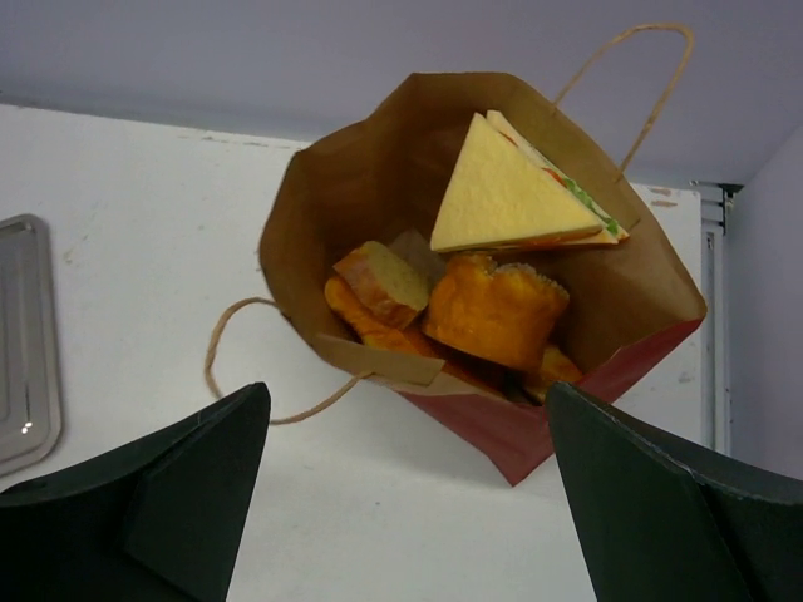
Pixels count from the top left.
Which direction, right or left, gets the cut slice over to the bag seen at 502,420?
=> right
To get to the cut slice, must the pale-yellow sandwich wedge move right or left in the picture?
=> left
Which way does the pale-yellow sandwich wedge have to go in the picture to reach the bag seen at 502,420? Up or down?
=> down
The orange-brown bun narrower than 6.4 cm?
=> nope
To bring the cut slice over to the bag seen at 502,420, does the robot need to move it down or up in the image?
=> down
